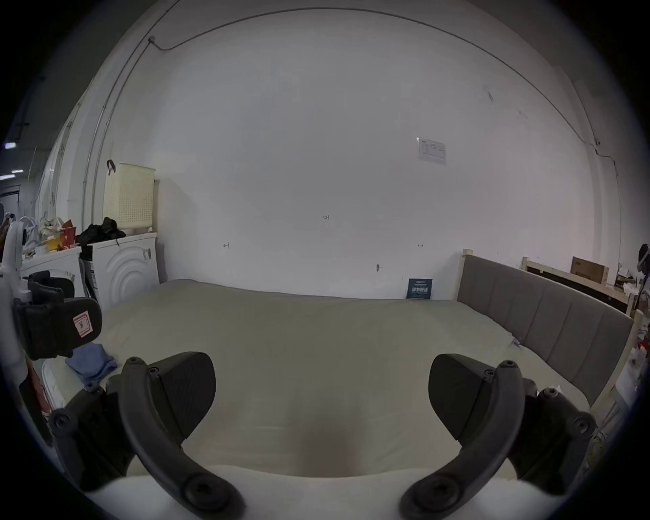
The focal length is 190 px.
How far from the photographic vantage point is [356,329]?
2.465ft

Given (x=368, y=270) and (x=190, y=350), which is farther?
(x=368, y=270)

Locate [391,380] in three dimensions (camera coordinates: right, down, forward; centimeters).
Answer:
(19.0, 34.3, 46.2)

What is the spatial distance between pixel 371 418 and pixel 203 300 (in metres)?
0.940

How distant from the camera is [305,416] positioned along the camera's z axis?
13.48 inches

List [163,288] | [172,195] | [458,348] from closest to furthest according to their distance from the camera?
[458,348] < [163,288] < [172,195]

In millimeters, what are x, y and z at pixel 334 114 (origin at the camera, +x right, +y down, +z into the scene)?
(56, -906, 968)

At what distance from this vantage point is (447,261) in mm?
1122

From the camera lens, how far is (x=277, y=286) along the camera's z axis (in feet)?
3.866

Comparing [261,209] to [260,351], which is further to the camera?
[261,209]

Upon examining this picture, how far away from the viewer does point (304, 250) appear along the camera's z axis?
1135 mm

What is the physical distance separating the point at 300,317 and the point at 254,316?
0.696 feet

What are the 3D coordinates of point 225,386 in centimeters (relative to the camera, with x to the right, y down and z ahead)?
(-26.3, 33.1, 39.1)

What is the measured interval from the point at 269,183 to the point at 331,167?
384 mm

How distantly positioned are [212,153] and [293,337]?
4.106ft

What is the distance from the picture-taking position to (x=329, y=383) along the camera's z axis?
0.455 meters

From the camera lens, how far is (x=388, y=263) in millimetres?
1139

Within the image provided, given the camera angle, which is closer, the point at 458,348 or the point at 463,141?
the point at 458,348

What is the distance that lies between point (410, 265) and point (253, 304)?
3.117 feet

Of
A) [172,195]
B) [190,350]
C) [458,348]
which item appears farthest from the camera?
[172,195]

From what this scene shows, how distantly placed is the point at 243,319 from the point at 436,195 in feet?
4.217

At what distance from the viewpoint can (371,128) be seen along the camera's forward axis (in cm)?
98.2

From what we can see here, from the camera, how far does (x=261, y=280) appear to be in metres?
1.174
